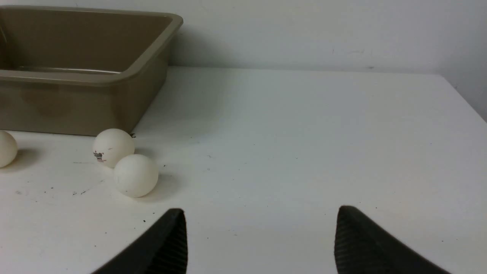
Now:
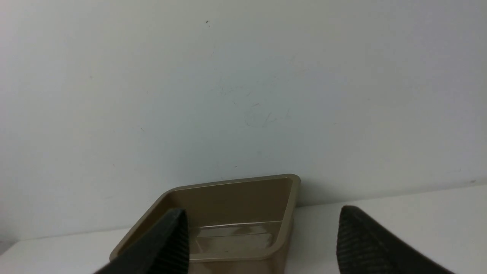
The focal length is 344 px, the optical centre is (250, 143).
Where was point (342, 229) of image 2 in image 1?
on the gripper
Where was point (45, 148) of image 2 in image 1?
out of view
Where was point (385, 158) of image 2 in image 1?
[288, 22]
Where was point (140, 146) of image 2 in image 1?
out of view
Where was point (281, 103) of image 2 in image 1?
out of view
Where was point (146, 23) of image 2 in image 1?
out of view
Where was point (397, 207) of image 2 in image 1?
[287, 80]
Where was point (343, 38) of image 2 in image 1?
out of view
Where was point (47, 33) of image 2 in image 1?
out of view
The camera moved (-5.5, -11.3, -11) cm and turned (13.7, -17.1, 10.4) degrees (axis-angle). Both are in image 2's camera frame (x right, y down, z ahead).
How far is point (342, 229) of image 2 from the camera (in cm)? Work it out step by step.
In image 1: it moves with the camera, so can't triangulate
Depth by eye ≈ 11.0 cm
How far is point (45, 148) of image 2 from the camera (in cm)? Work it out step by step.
In image 1: out of view, so can't triangulate
Depth by eye ≈ 79.6 cm
